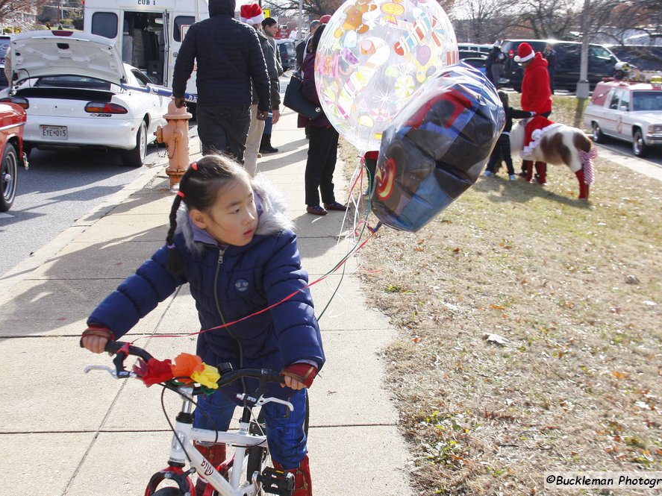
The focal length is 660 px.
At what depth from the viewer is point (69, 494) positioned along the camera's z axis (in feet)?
9.51

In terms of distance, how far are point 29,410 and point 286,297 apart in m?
2.07

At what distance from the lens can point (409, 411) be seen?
137 inches

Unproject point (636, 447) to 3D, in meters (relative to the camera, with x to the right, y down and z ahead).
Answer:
(1.48, 0.97, 3.24)

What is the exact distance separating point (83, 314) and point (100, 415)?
4.66ft

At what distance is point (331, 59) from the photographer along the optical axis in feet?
11.9

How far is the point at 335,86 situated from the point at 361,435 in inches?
73.2

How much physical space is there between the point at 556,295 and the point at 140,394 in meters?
3.35

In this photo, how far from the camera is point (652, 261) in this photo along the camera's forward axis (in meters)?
6.68

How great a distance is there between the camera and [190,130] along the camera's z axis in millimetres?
14753

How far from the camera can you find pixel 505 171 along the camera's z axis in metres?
11.4

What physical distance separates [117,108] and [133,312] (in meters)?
8.24

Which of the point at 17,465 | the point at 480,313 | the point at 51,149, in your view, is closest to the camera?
the point at 17,465

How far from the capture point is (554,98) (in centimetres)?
2253

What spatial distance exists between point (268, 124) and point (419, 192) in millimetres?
9257

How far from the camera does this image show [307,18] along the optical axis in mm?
54230

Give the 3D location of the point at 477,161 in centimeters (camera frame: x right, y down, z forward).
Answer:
(55, -33, 251)

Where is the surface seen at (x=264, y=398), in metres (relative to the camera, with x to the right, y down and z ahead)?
(-0.22, 0.49, 2.14)

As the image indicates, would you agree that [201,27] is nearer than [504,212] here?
Yes

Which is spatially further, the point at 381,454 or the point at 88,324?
the point at 381,454

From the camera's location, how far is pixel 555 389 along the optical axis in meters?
3.78

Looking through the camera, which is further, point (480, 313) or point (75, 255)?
point (75, 255)

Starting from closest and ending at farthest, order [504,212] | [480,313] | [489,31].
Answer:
[480,313] < [504,212] < [489,31]
